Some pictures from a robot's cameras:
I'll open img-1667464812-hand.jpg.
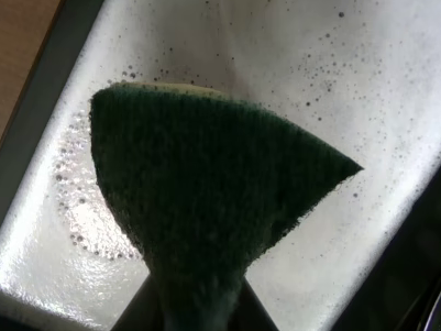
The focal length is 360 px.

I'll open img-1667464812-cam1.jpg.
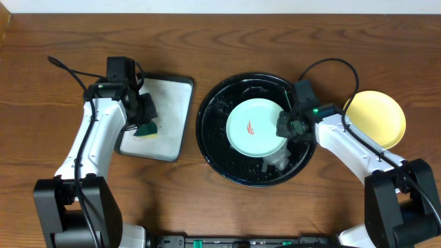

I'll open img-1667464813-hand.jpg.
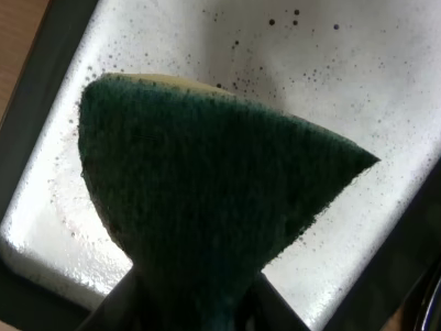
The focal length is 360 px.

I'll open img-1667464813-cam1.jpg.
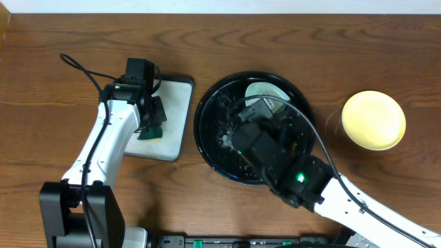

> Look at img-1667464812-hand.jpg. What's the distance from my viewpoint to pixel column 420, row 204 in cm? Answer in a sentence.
Measured from the camera, pixel column 420, row 204 is 18.7 centimeters away.
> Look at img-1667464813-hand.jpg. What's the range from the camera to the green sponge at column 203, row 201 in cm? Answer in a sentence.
The distance between the lens and the green sponge at column 203, row 201 is 7.0 centimeters.
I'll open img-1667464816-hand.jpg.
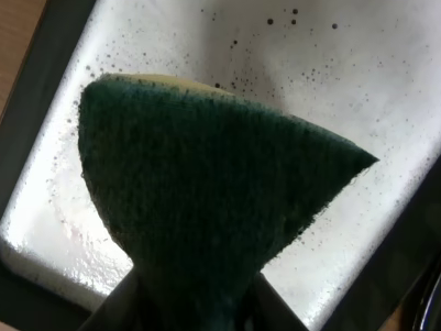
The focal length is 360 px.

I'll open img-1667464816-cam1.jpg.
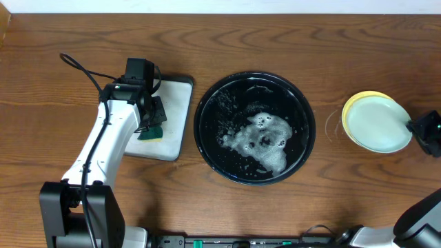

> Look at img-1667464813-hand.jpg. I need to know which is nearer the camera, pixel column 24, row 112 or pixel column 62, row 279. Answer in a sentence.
Pixel column 24, row 112 and pixel column 62, row 279 differ in depth, and the closer of them is pixel column 24, row 112.
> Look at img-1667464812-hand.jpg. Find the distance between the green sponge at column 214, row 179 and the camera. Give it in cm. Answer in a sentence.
The green sponge at column 214, row 179 is at a depth of 6.8 centimeters.
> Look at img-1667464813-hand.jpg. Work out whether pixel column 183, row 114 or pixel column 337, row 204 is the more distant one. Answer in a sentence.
Of pixel column 183, row 114 and pixel column 337, row 204, the one with the larger depth is pixel column 337, row 204.
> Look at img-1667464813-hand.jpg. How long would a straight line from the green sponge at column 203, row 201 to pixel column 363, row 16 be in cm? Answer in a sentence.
The 3D distance between the green sponge at column 203, row 201 and pixel column 363, row 16 comes to 13.9 centimeters.
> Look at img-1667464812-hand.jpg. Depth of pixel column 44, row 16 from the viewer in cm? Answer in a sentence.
The camera sees pixel column 44, row 16 at a depth of 15.6 centimeters.
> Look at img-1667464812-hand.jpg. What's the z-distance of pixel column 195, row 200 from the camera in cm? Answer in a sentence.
Pixel column 195, row 200 appears at a camera distance of 6.8 centimeters.
